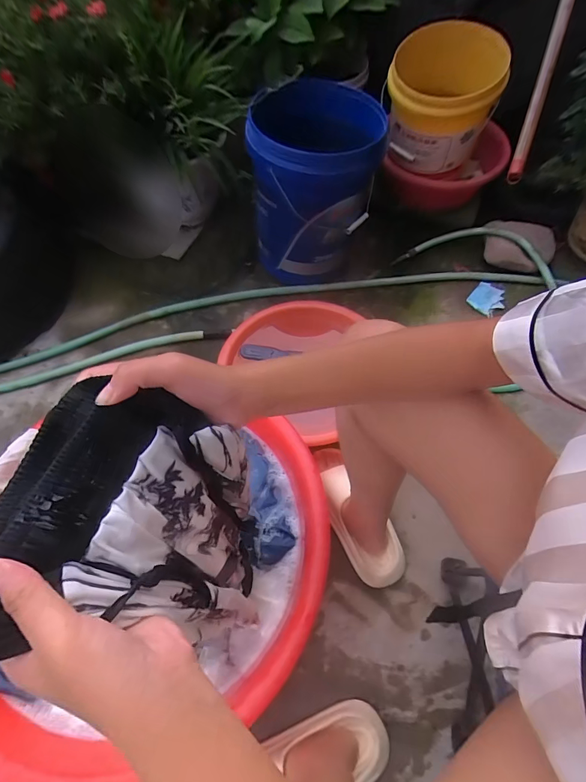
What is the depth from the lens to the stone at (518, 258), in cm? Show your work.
Edge pixels: (484, 246), (556, 246)
Actual span parallel to the image plane ~ 19.5 cm
Span in the image = 556 - 484 = 72 px
Focal length ~ 390 px
Distance from the camera = focal length * actual span / span in the image = 390 * 19.5 / 72 = 105.6 cm
